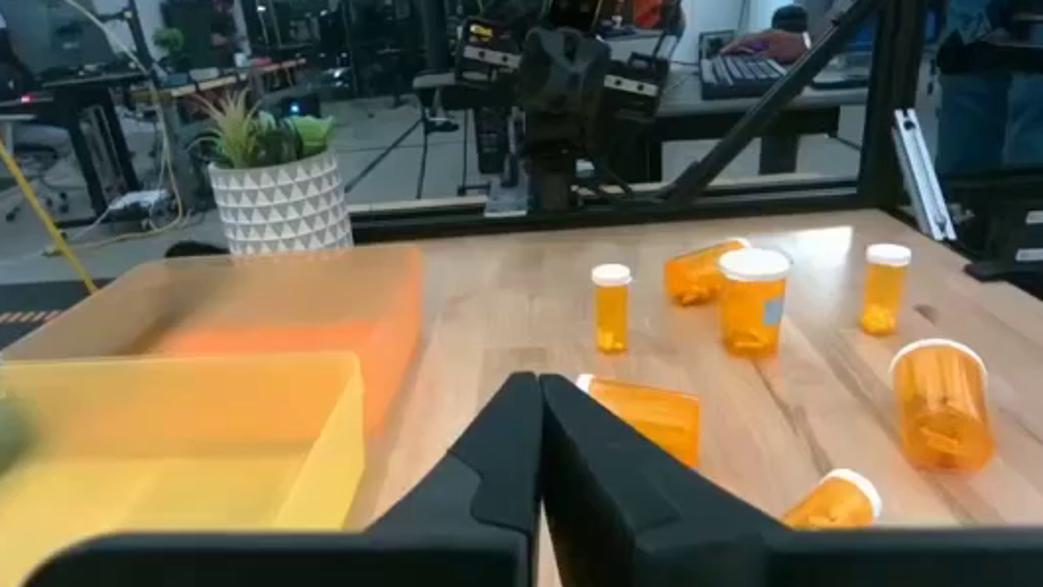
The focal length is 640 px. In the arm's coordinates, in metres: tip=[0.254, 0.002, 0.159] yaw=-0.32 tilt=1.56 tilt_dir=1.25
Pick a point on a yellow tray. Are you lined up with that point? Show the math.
Yellow tray: pixel (12, 471)
Spot straight below the gripper: below the image
Offset right in the image ~ -0.324 m
Offset up in the image ~ 0.234 m
Image right, in the arm's axes = (cos(yaw), sin(yaw)) = (cos(-0.32), sin(-0.32)) = (0.949, -0.315)
Image up, in the arm's axes = (-sin(yaw), cos(yaw)) = (0.315, 0.949)
Move = offset right * image right + offset up * image up = -0.324 * (0.949, -0.315) + 0.234 * (0.315, 0.949) = (-0.234, 0.324) m
New position = tip + move = (0.254, 0.002) + (-0.234, 0.324) = (0.020, 0.326) m
Distance to move = sqrt((-0.234)**2 + 0.324**2) = 0.400 m
Lined up (within 0.02 m)? 0.400 >= 0.02, so no
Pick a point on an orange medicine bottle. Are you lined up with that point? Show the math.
Orange medicine bottle: pixel (886, 257)
Spot straight below the gripper: below the image
Offset right in the image ~ 0.255 m
Offset up in the image ~ 0.318 m
Image right, in the arm's axes = (cos(yaw), sin(yaw)) = (cos(-0.32), sin(-0.32)) = (0.949, -0.315)
Image up, in the arm's axes = (-sin(yaw), cos(yaw)) = (0.315, 0.949)
Move = offset right * image right + offset up * image up = 0.255 * (0.949, -0.315) + 0.318 * (0.315, 0.949) = (0.342, 0.221) m
New position = tip + move = (0.254, 0.002) + (0.342, 0.221) = (0.596, 0.223) m
Distance to move = sqrt(0.342**2 + 0.221**2) = 0.407 m
Lined up (within 0.02 m)? 0.407 >= 0.02, so no
